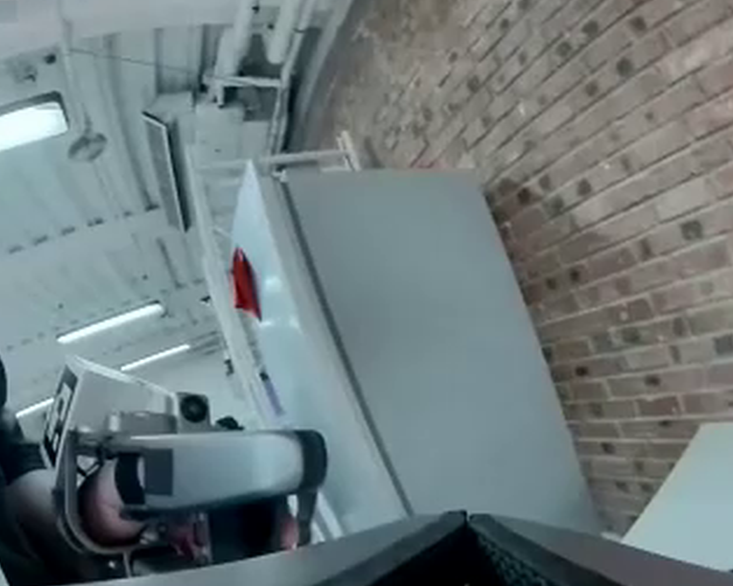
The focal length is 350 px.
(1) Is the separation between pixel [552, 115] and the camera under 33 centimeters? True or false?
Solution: False
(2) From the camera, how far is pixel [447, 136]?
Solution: 103.2 centimeters
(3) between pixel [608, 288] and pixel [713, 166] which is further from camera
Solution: Pixel [608, 288]
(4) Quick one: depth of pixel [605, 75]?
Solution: 56.2 centimeters
